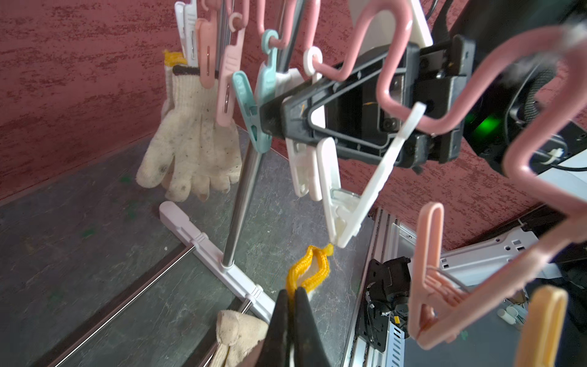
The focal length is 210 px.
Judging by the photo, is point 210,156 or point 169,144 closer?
point 169,144

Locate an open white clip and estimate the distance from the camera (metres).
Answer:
(342,203), 0.111 metres

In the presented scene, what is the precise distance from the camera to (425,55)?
4.70 inches

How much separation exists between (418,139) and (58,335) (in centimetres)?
53.5

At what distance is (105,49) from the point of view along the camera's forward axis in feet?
1.399

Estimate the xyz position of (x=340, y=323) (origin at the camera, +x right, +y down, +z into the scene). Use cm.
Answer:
(11.2, 30.1, 46.8)

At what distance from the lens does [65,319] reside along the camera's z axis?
0.330 metres

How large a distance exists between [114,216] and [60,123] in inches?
8.19

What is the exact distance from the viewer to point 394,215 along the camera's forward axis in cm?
75.2

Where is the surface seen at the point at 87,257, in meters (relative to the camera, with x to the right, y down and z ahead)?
(-0.385, 0.134, 0.388)

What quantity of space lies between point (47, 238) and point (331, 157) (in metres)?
0.565

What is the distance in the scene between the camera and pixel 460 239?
0.685m

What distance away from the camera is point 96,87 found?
44.7 centimetres

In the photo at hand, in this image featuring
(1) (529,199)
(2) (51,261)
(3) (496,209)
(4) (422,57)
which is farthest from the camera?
(3) (496,209)

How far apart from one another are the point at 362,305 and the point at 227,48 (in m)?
0.557

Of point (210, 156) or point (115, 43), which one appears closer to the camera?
point (210, 156)

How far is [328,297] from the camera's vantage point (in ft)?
1.622

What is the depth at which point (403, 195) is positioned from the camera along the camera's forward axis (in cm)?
69.5
